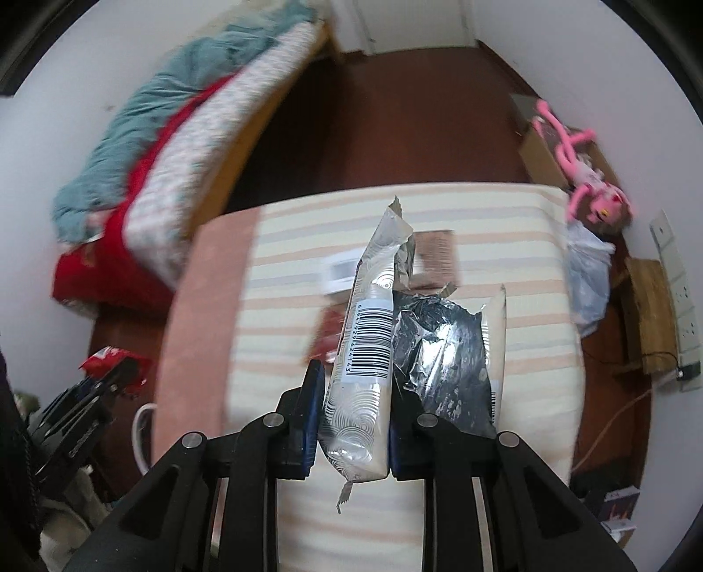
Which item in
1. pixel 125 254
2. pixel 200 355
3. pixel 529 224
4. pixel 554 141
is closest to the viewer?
pixel 529 224

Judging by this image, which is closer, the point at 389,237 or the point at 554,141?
the point at 389,237

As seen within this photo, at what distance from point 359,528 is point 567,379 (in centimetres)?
26.2

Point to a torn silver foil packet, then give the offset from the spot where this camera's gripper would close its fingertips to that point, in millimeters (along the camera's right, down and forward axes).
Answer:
[374,352], offset (8, -17, -32)

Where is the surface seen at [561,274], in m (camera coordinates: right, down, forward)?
(0.242, -0.028, 0.238)

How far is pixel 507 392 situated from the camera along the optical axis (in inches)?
8.58

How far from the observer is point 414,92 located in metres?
1.14

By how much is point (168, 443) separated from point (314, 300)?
13.00 inches

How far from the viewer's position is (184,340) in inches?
14.33

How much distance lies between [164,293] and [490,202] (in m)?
0.81

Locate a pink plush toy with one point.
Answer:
[589, 180]

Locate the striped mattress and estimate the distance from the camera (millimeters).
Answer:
[535, 352], 221 millimeters

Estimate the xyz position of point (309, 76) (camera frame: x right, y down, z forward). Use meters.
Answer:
(-0.304, -1.719, 1.565)

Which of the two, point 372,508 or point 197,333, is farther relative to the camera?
point 197,333

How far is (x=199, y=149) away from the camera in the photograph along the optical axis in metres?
0.52

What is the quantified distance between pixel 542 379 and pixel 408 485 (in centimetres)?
16.8

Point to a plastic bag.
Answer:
(587, 273)

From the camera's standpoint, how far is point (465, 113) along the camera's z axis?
38.63 inches

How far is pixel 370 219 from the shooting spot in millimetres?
336

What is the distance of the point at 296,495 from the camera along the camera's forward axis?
0.785 ft

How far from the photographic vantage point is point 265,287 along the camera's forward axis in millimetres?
348
